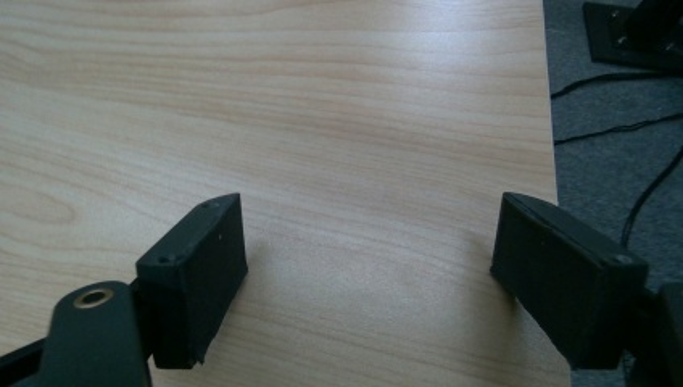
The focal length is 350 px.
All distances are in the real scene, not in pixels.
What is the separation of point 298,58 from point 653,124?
1.268 m

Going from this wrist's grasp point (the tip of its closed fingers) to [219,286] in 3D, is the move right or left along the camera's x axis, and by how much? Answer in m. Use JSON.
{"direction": "left", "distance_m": 0.035}

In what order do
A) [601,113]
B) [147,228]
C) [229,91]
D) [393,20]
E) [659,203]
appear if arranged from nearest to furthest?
[147,228] < [229,91] < [393,20] < [659,203] < [601,113]

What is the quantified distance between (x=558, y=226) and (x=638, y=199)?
109.1 cm

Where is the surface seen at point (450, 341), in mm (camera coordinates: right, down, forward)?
(29, 40, 94)

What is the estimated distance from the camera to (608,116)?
102.5 cm

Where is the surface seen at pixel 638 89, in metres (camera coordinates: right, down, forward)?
(0.924, -0.321, 1.079)

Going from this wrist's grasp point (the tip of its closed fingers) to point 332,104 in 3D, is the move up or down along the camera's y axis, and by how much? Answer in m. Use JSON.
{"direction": "up", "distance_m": 0.041}

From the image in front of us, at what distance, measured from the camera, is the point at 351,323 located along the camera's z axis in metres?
0.097

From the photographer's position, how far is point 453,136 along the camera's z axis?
0.419 feet

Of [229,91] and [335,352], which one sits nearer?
[335,352]

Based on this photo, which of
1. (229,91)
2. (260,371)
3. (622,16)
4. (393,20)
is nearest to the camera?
(260,371)

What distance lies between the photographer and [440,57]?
148mm

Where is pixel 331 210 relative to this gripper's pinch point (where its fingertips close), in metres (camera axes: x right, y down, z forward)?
(-0.012, -0.001, 0.001)

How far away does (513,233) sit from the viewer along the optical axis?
0.266ft

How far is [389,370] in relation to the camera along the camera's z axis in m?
0.091

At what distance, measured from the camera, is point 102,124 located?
0.131m

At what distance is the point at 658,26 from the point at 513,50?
57.86 inches

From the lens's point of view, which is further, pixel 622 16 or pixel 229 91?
pixel 622 16

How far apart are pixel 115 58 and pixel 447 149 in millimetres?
143

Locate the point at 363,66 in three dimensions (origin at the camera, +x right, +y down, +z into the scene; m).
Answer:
(0.009, -0.052, 0.145)

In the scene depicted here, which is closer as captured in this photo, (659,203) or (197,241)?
(197,241)

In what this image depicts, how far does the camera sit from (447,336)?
0.095m

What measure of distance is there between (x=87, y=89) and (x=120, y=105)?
0.72 inches

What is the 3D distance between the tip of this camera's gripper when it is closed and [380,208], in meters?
0.005

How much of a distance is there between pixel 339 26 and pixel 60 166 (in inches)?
4.86

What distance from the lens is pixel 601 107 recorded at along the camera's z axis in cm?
104.4
